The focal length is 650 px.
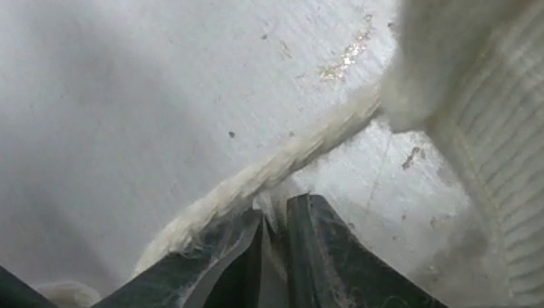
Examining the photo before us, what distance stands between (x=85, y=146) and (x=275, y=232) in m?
0.060

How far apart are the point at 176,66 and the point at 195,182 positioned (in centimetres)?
3.2

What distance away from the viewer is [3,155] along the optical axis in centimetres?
18.4

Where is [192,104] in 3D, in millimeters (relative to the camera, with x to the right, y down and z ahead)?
(-21, -13, 168)

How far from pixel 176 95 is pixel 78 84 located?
0.031 m

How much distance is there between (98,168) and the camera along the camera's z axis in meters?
0.174

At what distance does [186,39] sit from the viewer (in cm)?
17.3

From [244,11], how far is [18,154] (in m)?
0.076

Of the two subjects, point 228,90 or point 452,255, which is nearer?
point 452,255

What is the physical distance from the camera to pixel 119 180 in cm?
17.1

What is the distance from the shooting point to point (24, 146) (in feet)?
0.599

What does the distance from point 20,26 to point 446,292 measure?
141 mm

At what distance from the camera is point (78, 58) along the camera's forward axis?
0.182 m

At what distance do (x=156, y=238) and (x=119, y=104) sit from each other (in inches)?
1.52

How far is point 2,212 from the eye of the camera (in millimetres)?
181

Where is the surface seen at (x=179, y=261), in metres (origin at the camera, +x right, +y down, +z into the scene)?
(-0.014, 0.016, 0.100)

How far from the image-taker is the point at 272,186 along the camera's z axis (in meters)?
0.151

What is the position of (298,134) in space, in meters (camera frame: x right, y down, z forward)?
(0.006, -0.005, 0.156)

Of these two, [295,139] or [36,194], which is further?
[36,194]

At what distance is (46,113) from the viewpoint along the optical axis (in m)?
0.182

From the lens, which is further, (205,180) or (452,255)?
(205,180)
